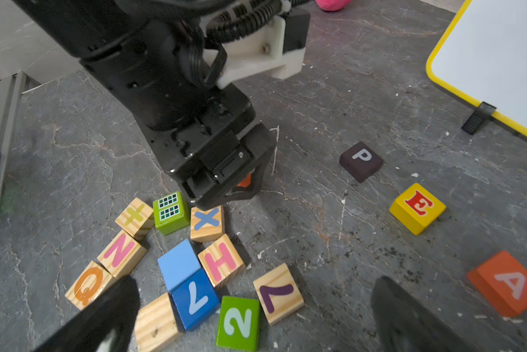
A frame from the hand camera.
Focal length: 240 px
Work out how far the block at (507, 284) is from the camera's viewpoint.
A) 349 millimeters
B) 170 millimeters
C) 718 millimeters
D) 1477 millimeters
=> B) 170 millimeters
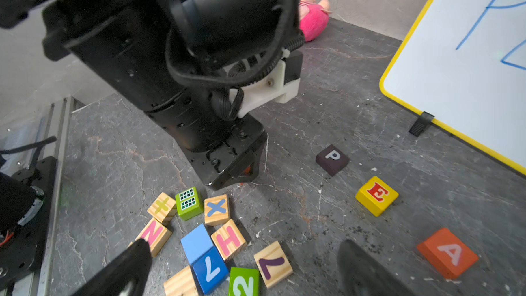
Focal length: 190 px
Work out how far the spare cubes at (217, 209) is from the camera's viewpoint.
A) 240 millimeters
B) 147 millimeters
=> A) 240 millimeters
